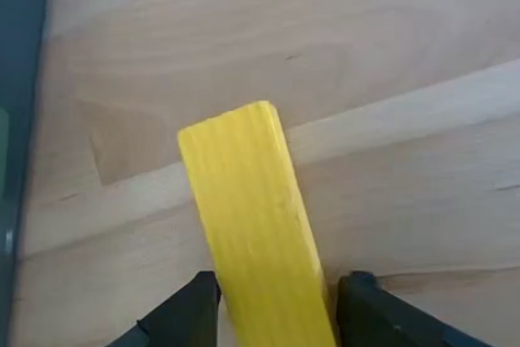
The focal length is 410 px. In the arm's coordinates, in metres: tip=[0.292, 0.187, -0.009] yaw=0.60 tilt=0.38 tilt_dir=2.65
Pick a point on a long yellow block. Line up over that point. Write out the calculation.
Long yellow block: at (261, 249)
Spot straight below the gripper: (272, 293)
Error right in the image ≈ -0.002 m
Error up in the image ≈ 0.013 m
Image right, in the arm's axes = (cos(yaw), sin(yaw)) = (cos(0.60), sin(0.60)) = (0.825, 0.565)
Image up, in the arm's axes = (-sin(yaw), cos(yaw)) = (-0.565, 0.825)
Move = error right × image right + error up × image up = -0.002 × (0.825, 0.565) + 0.013 × (-0.565, 0.825) = (-0.009, 0.010) m
Goal = tip + move = (0.292, 0.187) + (-0.009, 0.010) = (0.283, 0.197) m
Length of the move = √((-0.009)² + 0.010²) = 0.013 m
Lined up before moving (within 0.02 m)? 0.013 < 0.02, so yes
